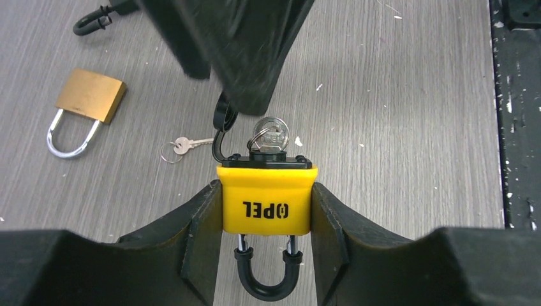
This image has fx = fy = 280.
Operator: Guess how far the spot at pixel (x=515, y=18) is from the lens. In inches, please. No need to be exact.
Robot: Roughly 11 in.
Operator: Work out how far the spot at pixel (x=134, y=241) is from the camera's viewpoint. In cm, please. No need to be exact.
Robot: Roughly 7 cm.
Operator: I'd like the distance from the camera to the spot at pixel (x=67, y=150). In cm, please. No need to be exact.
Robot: Roughly 30 cm.
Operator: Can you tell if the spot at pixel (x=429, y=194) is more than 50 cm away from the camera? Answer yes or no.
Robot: No.
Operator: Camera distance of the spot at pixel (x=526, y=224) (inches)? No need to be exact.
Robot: Roughly 10 in.
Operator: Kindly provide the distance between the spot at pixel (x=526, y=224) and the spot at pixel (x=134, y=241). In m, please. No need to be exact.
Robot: Roughly 0.32 m.
